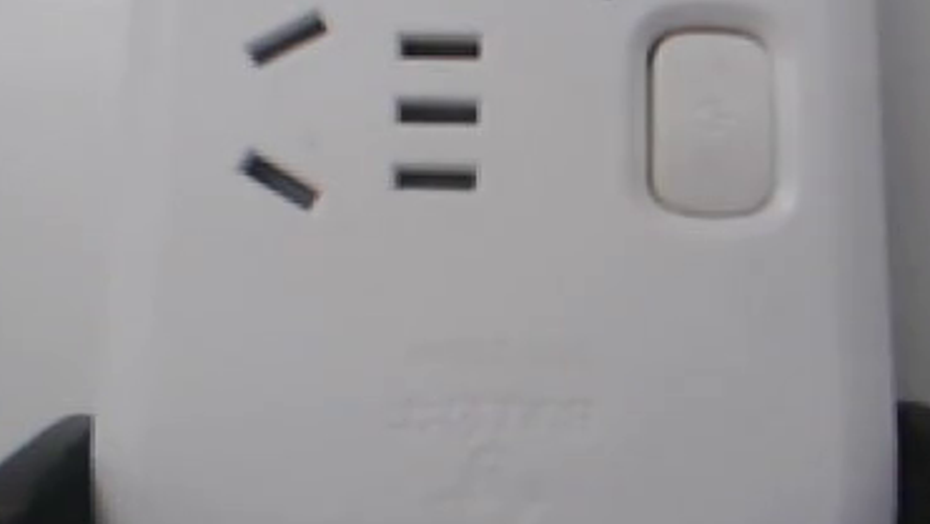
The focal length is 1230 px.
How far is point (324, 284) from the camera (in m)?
0.107
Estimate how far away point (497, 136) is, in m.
0.111
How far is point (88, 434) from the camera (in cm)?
11.4
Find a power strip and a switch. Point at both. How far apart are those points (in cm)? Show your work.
Power strip: at (497, 389), depth ≈ 10.5 cm
Switch: at (710, 76), depth ≈ 11.2 cm
Gap across the image ≈ 3.4 cm
Depth gap = 11.2 - 10.5 = 0.7 cm
Distance = sqrt(gap across the image^2 + depth gap^2) = sqrt(3.4^2 + 0.7^2) = 3.5 cm
